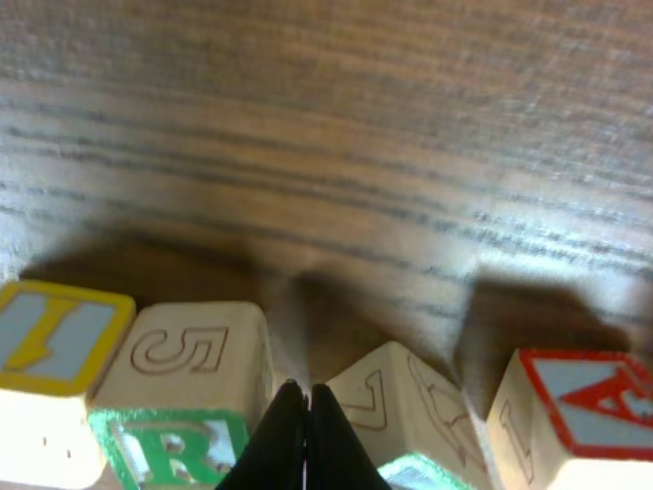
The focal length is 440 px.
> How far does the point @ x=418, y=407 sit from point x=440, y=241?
About 36 mm
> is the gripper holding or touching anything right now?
The dark gripper tips look closed with nothing held between them, though it's unclear if they touch the blocks beside them.
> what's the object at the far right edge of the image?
wooden block with a red-bordered face
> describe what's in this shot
A row of wooden toy blocks with letters and colored borders sits on a dark wood-grain surface, with a dark gripper tip poking in from the bottom.
